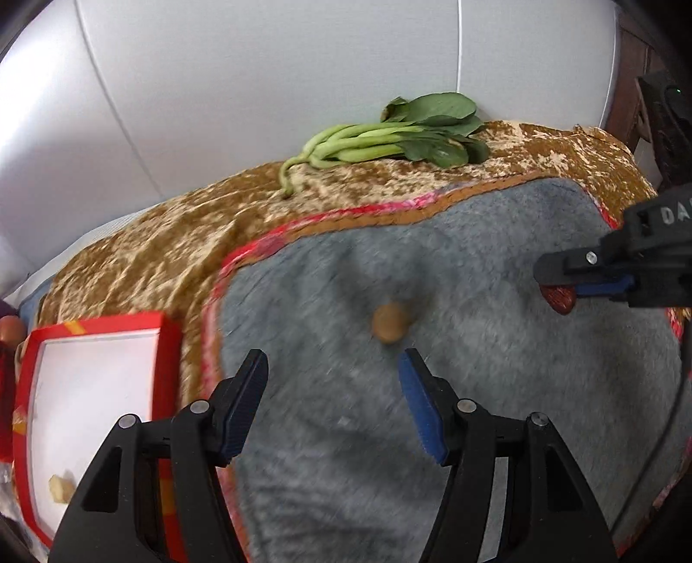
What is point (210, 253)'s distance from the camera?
0.658 ft

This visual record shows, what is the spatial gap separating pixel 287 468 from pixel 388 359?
0.089m

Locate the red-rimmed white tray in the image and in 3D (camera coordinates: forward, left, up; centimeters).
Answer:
(162, 323), at (15.7, 11.9, -2.8)

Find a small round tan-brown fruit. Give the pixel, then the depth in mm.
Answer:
[390, 328], 148 mm

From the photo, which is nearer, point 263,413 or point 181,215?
point 263,413

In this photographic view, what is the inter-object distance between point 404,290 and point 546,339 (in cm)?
11.1

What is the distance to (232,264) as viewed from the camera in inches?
7.64

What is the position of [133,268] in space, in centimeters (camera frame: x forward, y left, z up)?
(21.1, 19.9, 1.5)

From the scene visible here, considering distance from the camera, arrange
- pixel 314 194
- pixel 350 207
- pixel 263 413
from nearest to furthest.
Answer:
pixel 263 413
pixel 350 207
pixel 314 194

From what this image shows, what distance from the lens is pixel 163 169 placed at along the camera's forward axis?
0.253 m

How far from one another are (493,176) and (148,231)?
0.382 meters

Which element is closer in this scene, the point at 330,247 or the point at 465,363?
the point at 465,363

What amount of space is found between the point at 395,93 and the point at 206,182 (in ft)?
0.811

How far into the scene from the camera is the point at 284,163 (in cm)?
27.0

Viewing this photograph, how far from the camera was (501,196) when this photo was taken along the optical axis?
0.190 metres

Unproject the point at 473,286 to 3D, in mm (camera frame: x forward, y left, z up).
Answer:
(168, -98, -2)

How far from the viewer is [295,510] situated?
10.6 cm

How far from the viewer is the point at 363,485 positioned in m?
0.112

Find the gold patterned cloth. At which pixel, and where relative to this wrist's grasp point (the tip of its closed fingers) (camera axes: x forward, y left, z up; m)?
(173,243), offset (0.095, 0.155, 0.074)

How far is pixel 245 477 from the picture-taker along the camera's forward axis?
0.387 feet
